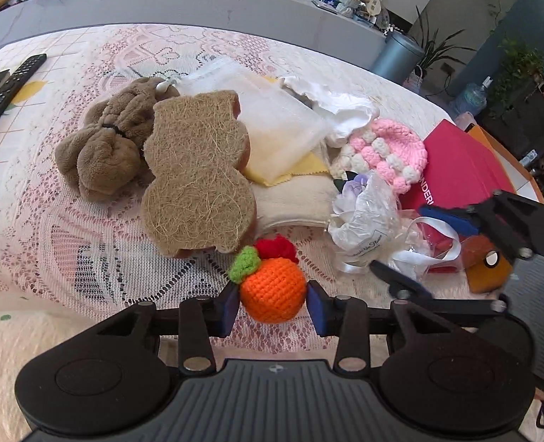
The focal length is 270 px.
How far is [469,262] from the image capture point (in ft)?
0.843

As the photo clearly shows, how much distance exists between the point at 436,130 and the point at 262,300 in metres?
0.229

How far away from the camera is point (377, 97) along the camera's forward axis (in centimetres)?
42.9

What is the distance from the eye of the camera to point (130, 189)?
195 millimetres

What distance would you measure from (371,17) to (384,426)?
2.002m

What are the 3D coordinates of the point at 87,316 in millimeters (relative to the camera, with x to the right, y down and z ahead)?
(-125, 64, 139)

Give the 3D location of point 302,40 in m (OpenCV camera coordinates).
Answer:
(0.185, -1.129, 1.371)

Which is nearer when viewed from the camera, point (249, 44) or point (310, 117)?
point (310, 117)

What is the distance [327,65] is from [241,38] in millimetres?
170

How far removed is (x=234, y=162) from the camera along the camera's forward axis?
163mm

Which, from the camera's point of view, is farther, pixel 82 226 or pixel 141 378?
pixel 82 226

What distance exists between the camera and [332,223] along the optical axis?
19.8 centimetres

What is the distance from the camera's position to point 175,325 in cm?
9.0

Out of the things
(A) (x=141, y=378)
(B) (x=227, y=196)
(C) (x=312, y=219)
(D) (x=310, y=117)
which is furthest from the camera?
(D) (x=310, y=117)

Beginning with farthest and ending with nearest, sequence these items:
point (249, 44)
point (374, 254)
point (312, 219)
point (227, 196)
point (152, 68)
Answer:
point (249, 44)
point (152, 68)
point (312, 219)
point (374, 254)
point (227, 196)

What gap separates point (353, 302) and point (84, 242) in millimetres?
186

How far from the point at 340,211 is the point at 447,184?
0.110m

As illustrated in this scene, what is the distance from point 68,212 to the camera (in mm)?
168

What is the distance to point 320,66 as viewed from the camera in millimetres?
421

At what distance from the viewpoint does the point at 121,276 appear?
162 millimetres

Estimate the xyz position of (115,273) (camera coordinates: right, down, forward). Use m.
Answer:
(-0.111, 0.037, 0.161)

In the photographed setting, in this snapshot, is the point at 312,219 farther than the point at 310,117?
No

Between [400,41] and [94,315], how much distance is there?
1822 mm
